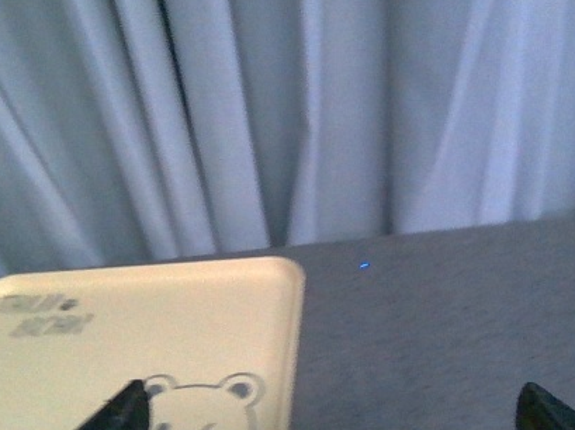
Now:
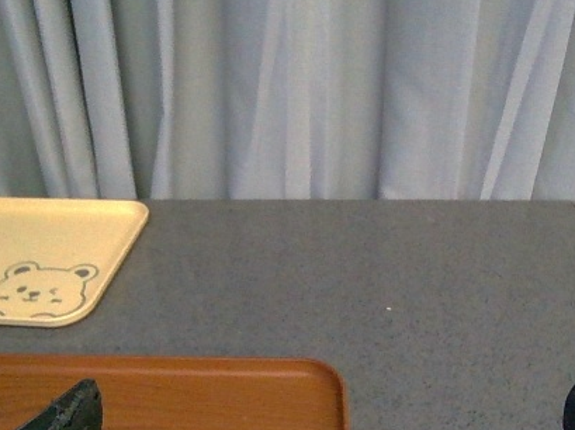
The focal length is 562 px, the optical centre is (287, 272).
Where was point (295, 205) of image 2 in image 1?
[499, 236]
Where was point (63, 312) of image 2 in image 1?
out of view
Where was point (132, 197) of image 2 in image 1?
[267, 247]
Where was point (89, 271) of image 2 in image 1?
[250, 386]
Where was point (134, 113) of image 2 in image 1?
[261, 135]
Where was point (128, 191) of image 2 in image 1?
[259, 239]
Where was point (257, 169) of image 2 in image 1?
[442, 192]
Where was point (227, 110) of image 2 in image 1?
[397, 116]
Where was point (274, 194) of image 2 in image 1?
[463, 221]
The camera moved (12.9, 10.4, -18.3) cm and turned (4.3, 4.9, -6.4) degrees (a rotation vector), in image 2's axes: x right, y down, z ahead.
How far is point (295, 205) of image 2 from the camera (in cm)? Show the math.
In image 1: (499, 236)
Lens distortion: small
Corrected for the turn = (499, 236) rotated by (-4.3, -4.9, 6.4) degrees = (446, 299)
Parallax in x = 446 - 295 = 151 px
Pixels from centre = 446 - 287 = 159 px
Depth = (focal length × move right - pixels from centre × move ahead) / parallax = (562 × 12.9 - 159 × (-18.3)) / 151 = (7249.8 - (-2909.7)) / 151 = 10159.5 / 151 = 67.3 cm
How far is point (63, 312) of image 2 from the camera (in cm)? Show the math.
In image 1: out of view, so can't triangulate
Depth by eye ≈ 50.9 cm
